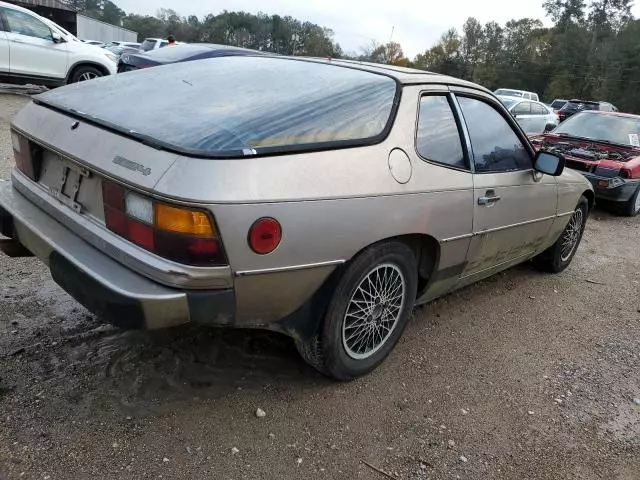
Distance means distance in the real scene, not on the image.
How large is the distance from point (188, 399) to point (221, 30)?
223 ft

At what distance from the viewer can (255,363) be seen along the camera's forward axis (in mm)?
2916

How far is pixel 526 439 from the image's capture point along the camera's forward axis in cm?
265

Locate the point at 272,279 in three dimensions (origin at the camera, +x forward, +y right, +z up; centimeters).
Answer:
(222, -20, -16)

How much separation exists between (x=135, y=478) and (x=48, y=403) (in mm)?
637

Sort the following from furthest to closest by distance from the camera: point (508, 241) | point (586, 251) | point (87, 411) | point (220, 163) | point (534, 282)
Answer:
1. point (586, 251)
2. point (534, 282)
3. point (508, 241)
4. point (87, 411)
5. point (220, 163)

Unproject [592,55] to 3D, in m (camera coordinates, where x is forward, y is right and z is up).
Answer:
(53.03, 27.01, 18.29)

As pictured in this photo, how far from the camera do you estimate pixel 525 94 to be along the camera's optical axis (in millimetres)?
24000

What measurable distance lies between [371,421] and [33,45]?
10.6m

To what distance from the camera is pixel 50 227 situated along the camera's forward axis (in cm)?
250

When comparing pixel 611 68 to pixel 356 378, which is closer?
pixel 356 378

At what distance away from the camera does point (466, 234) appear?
311 cm

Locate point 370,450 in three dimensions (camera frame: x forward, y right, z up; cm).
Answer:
(242, 23, -95)

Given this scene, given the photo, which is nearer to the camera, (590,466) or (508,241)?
(590,466)

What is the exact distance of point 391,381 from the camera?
297 cm

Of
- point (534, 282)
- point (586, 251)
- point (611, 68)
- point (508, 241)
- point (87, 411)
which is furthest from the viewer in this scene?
point (611, 68)

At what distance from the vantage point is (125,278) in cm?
212

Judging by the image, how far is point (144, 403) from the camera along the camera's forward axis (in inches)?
98.8

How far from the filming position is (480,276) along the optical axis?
12.0ft

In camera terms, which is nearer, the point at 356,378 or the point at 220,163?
the point at 220,163

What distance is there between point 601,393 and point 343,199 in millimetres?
2038

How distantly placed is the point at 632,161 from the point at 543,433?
616 cm

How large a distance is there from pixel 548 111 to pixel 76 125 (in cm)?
1687
